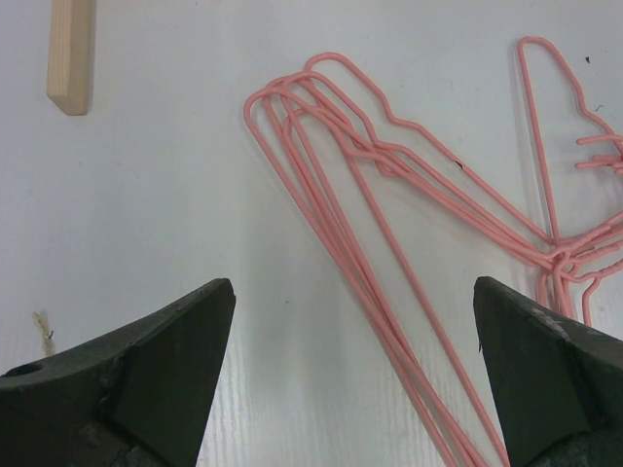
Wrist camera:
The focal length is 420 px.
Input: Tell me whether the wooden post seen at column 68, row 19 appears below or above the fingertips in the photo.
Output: Above.
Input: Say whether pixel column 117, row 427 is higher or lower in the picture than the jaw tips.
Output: Lower.
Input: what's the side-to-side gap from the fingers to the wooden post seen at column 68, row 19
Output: Left by 18.0 centimetres.
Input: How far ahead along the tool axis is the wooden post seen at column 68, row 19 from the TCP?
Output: ~19.3 centimetres.
